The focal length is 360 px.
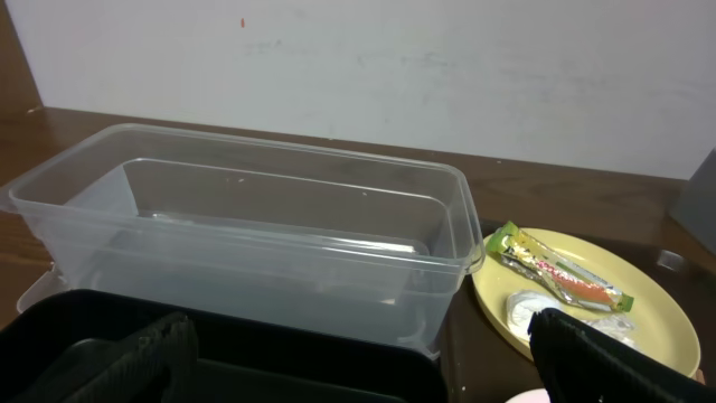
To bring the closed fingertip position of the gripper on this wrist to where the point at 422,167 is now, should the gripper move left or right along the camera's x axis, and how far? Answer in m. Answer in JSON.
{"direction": "right", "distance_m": 0.055}

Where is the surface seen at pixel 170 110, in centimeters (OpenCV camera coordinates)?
(-31.0, -15.0, 58.9)

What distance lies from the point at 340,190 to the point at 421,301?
0.456 feet

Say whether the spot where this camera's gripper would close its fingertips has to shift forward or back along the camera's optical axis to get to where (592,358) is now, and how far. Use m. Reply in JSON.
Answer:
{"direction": "back", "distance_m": 0.023}

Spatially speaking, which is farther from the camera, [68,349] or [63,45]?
[63,45]

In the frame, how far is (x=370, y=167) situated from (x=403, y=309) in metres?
0.129

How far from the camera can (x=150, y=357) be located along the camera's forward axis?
0.249 ft

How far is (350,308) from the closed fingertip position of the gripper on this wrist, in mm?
169

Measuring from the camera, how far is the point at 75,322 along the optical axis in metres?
0.252

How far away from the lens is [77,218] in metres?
0.227

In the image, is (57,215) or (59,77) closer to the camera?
(57,215)

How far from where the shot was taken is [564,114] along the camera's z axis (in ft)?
1.860

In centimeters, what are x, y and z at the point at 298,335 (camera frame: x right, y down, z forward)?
(-4.1, 8.7, 23.6)

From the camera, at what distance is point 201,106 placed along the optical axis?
22.98 inches

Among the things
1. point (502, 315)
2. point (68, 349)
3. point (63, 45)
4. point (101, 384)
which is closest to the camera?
point (101, 384)

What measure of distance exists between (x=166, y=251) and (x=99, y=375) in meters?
0.194

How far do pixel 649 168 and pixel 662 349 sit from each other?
1.422 feet

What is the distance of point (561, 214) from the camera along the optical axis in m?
0.479

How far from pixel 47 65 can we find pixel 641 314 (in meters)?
0.846

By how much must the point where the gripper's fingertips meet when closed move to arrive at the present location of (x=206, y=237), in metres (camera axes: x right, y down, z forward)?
(-0.094, -0.012, 0.128)

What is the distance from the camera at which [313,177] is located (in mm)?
339

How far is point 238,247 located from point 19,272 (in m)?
0.234

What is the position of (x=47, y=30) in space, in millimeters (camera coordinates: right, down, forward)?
(-468, -256, 537)

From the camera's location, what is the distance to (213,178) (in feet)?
1.154

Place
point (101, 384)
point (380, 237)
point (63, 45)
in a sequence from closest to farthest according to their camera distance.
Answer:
point (101, 384) → point (380, 237) → point (63, 45)

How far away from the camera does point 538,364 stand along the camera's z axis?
94mm
